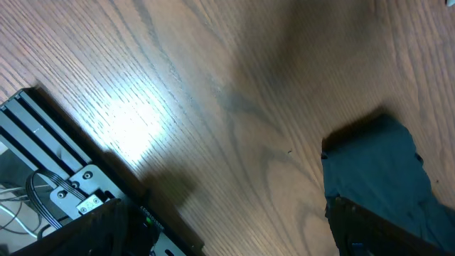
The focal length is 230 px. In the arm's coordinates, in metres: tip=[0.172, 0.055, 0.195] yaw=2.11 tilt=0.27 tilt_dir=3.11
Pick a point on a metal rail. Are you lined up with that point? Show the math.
Metal rail: at (43, 150)
Where the gripper would land: (204, 117)
Offset right in the image ≈ -0.186 m
Offset up in the image ≈ -0.033 m
Image right, in the arm's axes = (cos(yaw), sin(yaw)) = (cos(2.11), sin(2.11)) = (-0.513, 0.858)
Image up, in the arm's axes = (-sin(yaw), cos(yaw)) = (-0.858, -0.513)
Move = offset right × image right + offset up × image up = -0.186 × (-0.513, 0.858) + (-0.033) × (-0.858, -0.513) = (0.124, -0.143) m
Goal = tip + move = (0.172, 0.055) + (0.124, -0.143) = (0.296, -0.088) m
Distance to move = √(0.124² + (-0.143)²) = 0.189 m
Lined up (within 0.02 m)? 0.189 ≥ 0.02, so no
